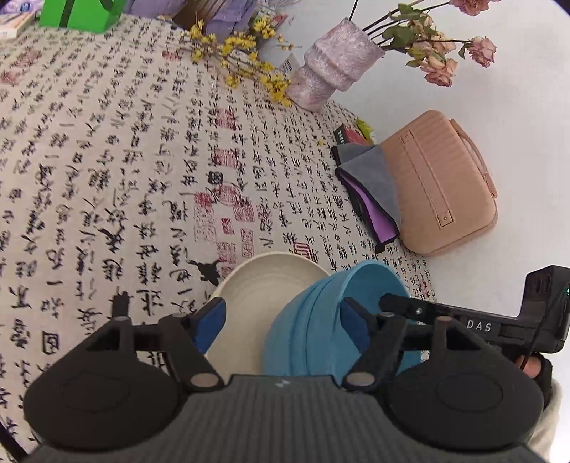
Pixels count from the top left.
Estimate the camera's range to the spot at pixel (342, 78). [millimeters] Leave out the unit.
497
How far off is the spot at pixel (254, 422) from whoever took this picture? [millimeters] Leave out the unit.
45
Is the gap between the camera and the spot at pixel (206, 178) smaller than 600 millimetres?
Yes
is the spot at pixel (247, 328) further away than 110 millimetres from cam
Yes
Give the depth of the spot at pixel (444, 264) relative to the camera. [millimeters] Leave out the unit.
580
